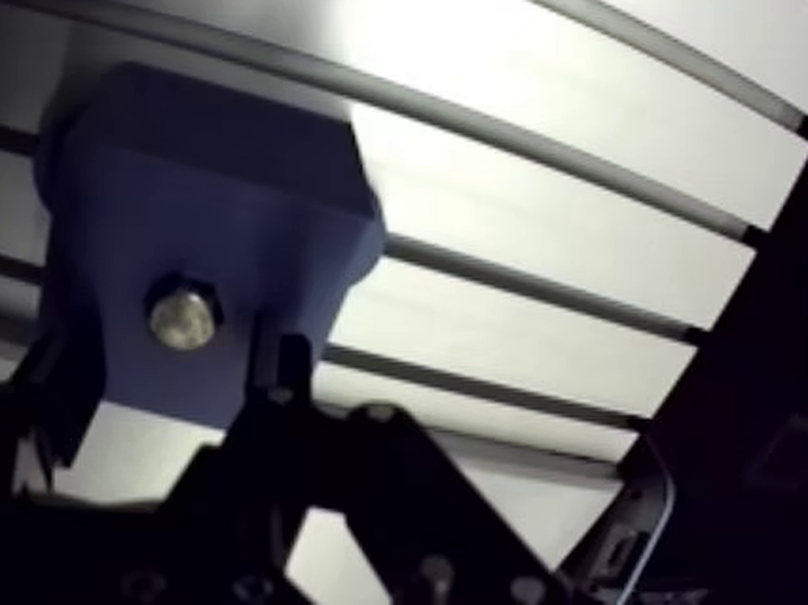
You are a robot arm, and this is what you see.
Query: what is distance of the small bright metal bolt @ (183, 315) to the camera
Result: 175 millimetres.
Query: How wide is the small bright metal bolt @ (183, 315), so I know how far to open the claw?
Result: 16 millimetres.
